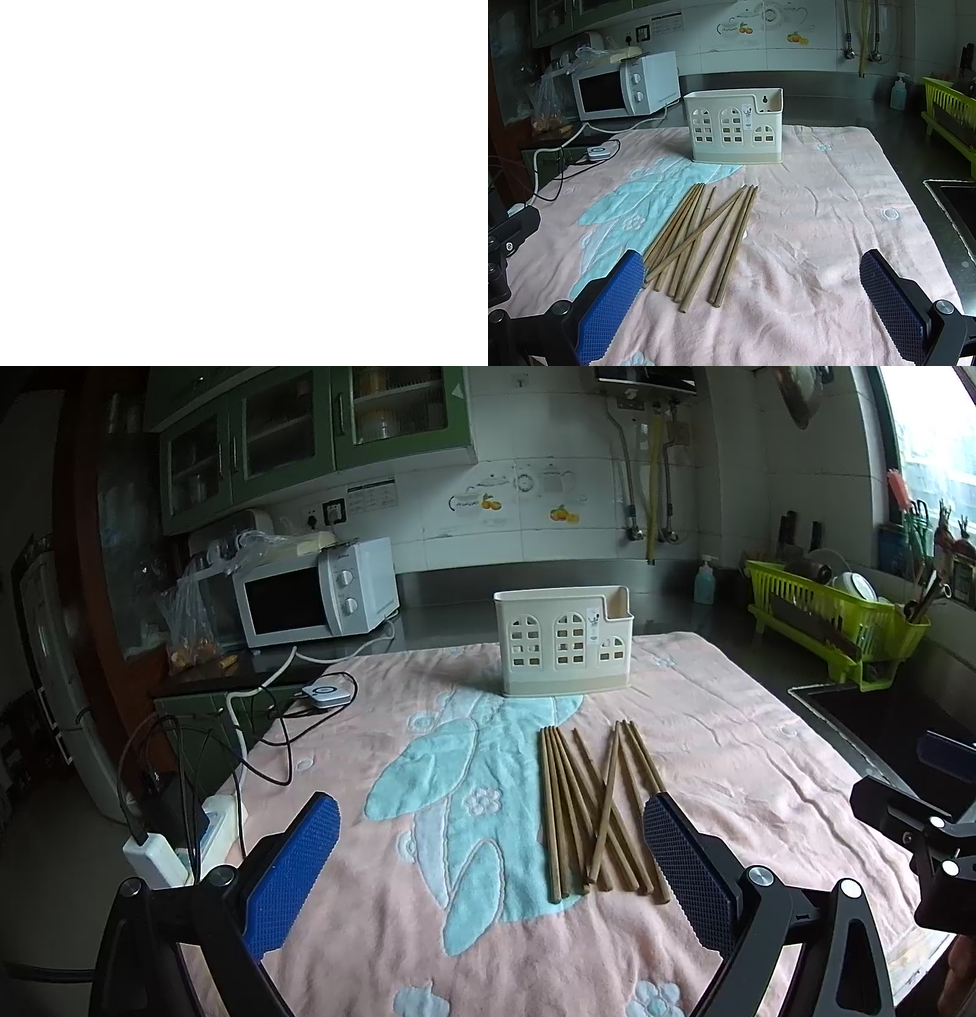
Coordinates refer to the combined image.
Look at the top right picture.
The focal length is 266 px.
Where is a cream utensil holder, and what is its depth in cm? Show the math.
Pixel: (736, 125)
Endpoints: (687, 127), (782, 125)
Apparent size = √((782 - 687)² + (127 - 125)²) = 95 px
Actual size ≈ 19.4 cm
Depth = focal length × actual size / apparent size = 266 × 19.4 / 95 = 54.3 cm
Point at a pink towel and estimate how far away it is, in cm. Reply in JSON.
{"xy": [816, 229], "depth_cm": 35.6}
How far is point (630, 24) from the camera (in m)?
1.16
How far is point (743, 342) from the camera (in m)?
0.22
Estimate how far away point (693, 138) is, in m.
0.55
